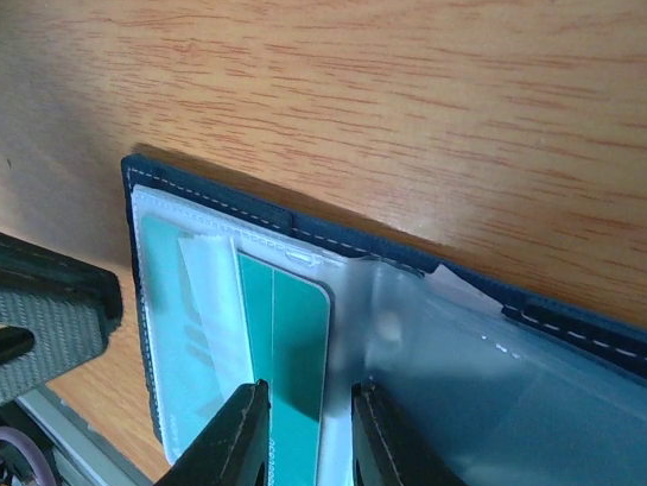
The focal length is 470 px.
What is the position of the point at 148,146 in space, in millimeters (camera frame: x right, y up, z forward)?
(-44, 24, 117)

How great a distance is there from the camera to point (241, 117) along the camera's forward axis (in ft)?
0.31

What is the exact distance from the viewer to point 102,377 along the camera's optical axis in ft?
0.62

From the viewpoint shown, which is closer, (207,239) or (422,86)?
(422,86)

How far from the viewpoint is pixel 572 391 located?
6.7 cm

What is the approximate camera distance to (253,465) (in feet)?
0.26

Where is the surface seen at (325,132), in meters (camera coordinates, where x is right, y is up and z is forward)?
(0.000, 0.020, 0.084)

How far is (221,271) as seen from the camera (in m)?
0.10

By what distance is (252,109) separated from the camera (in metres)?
0.09

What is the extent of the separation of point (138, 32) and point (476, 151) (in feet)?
0.27

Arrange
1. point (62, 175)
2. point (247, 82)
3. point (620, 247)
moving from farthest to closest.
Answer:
point (62, 175), point (247, 82), point (620, 247)

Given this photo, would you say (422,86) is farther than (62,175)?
No

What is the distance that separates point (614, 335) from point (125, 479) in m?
0.25

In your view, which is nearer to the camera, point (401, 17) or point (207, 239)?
point (401, 17)

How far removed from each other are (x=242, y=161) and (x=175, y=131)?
2.2 centimetres

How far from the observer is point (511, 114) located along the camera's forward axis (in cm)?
6.5

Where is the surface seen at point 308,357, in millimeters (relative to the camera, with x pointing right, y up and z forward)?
(-3, -23, 94)

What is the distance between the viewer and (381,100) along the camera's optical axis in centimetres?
7.6

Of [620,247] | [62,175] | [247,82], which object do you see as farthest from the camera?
[62,175]

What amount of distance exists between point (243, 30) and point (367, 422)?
2.91 inches

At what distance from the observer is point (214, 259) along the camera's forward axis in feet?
0.33

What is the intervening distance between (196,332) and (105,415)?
124 mm

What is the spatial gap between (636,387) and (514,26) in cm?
5.0
